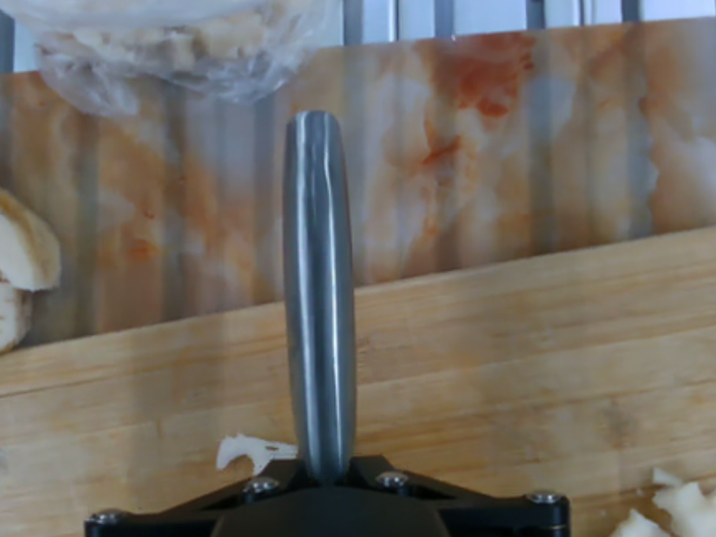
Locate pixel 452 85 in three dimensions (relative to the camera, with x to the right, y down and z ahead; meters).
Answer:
(0.041, -0.081, 0.331)

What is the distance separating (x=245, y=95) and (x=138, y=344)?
0.119 metres

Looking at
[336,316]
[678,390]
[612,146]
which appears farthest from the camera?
[612,146]

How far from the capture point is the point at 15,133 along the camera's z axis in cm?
33.9

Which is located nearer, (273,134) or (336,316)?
(336,316)

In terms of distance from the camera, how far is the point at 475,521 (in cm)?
12.8

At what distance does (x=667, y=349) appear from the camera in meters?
0.299

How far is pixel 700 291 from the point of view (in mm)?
300

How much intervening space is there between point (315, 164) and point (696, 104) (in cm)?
22.6

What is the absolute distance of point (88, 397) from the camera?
1.015 ft

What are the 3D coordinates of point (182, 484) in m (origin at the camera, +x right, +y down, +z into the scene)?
(-0.072, 0.089, 0.305)

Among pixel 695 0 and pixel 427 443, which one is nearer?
pixel 427 443

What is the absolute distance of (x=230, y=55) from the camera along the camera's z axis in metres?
0.320

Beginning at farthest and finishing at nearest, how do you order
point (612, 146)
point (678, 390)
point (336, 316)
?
point (612, 146)
point (678, 390)
point (336, 316)

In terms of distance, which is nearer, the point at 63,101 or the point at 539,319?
the point at 539,319

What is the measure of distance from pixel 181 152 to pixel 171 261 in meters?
0.049

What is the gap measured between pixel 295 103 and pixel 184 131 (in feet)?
0.170

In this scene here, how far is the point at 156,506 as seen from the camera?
30.5 cm

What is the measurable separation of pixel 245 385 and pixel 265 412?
0.014 metres

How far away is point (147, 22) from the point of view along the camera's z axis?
0.952 ft

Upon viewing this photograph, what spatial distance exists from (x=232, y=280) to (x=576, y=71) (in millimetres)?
175

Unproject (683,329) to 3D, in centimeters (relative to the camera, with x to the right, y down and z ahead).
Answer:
(12.8, 2.4, 30.0)

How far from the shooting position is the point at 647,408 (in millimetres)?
298
